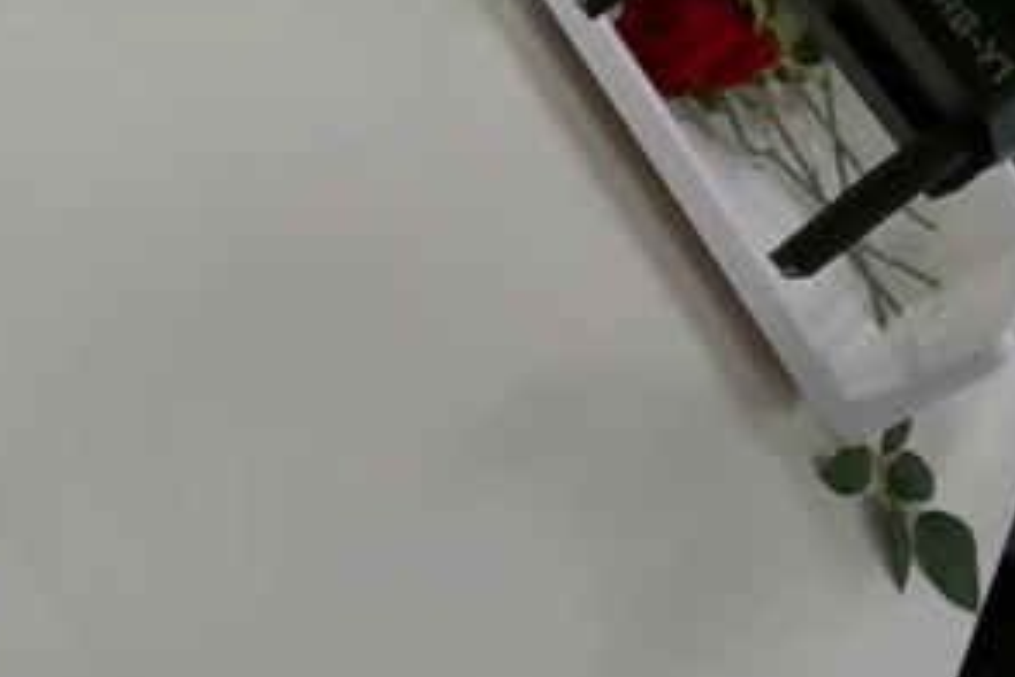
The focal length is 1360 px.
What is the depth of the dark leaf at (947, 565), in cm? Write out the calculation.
Actual size ≈ 5.0 cm
Endpoints: (947, 512), (947, 599)
Apparent size = 599 - 512 = 87 px
Distance from the camera = focal length × actual size / apparent size = 1360 × 5.0 / 87 = 78.2 cm
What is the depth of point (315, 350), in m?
0.53
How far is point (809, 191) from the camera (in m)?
0.91
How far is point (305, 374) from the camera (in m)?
0.52
